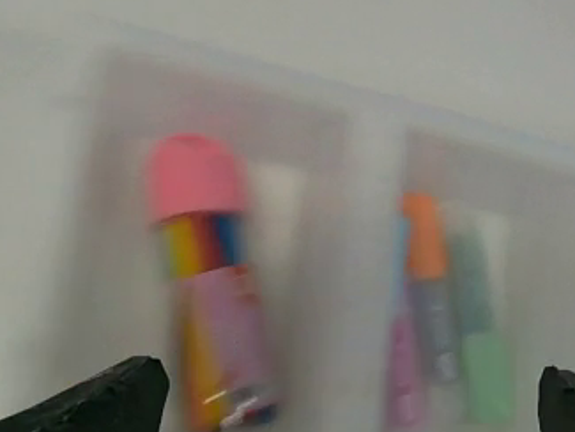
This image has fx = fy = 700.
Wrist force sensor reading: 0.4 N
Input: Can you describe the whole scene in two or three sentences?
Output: A blurry view looks down on a pale container with compartments. One compartment holds a tube-like pack with a pink cap and several coloured sticks or pens, and the one to its right holds pen-like items in orange, grey, pink and green. Black gripper fingers show at the lower left and right edges.
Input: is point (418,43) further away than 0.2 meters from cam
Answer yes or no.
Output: yes
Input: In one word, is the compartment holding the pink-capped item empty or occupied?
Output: Occupied
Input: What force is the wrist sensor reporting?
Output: The wrist force sensor reports 0.4 N.
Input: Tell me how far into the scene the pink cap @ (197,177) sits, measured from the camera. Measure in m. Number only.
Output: 0.306
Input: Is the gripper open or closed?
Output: The gripper is open.
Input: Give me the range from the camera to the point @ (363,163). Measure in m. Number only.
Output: 0.289
